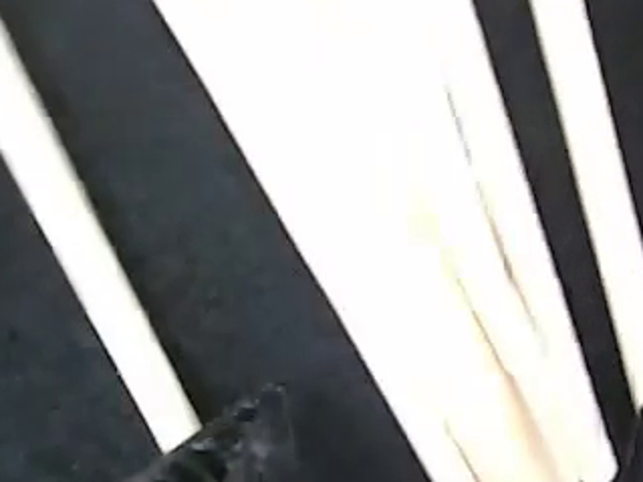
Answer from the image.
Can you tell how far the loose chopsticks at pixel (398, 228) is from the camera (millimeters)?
Estimated at 117 millimeters.
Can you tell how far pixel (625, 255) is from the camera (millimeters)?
Estimated at 119 millimeters.
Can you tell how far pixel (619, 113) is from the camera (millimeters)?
Estimated at 115 millimeters.
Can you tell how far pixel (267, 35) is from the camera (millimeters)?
Estimated at 110 millimeters.
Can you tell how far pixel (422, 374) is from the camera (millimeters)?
Estimated at 122 millimeters.
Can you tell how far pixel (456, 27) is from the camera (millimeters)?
Estimated at 110 millimeters.
